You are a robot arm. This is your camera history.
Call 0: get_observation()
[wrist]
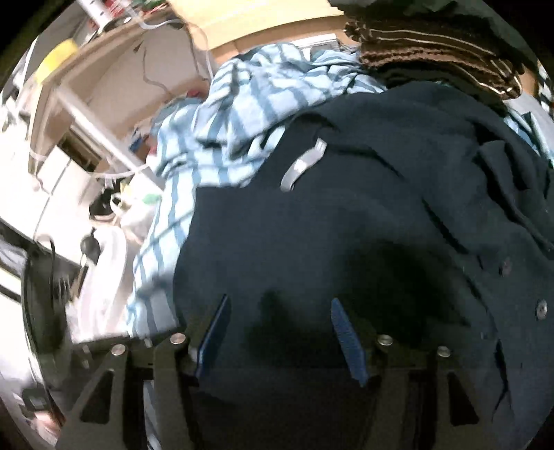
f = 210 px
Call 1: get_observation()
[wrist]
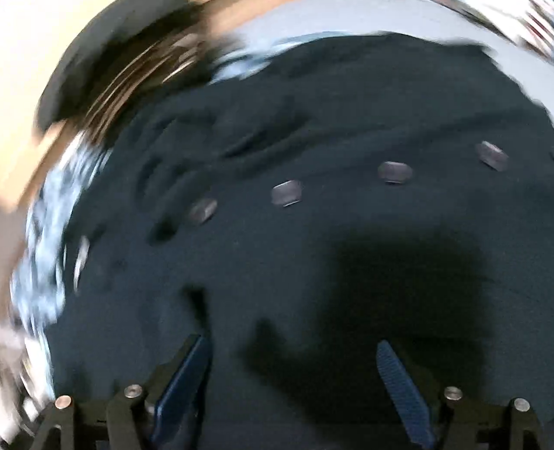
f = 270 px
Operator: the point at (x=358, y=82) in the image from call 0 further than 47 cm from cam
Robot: no
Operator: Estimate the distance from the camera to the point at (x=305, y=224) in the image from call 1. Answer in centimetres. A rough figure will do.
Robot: 16 cm
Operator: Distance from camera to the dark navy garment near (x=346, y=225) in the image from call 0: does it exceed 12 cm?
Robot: yes
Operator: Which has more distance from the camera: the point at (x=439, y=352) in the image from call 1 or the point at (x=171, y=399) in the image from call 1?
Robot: the point at (x=439, y=352) in the image from call 1
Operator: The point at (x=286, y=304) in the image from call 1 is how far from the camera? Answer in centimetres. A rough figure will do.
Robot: 14 cm
